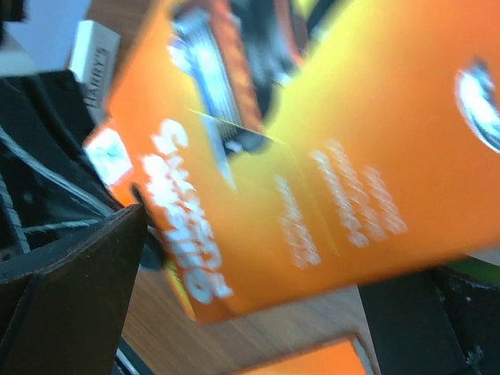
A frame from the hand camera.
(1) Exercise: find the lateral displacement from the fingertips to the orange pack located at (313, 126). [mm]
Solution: right by 15 millimeters
